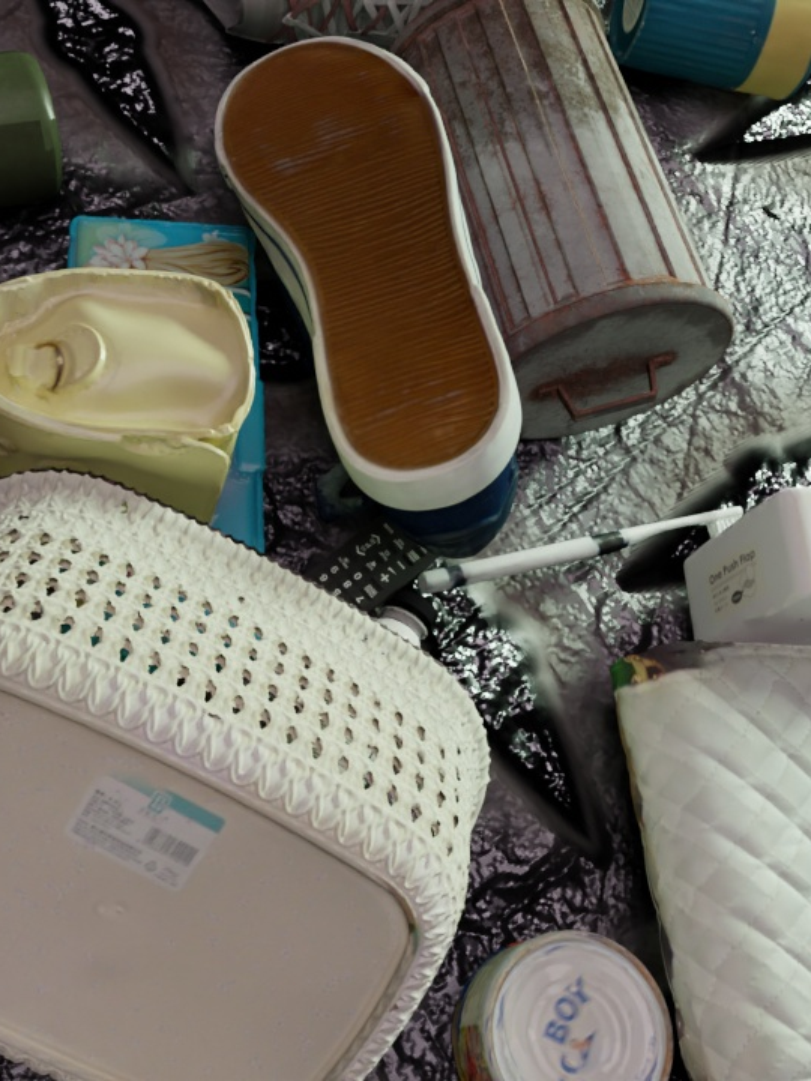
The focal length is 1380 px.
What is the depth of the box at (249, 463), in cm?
64.9
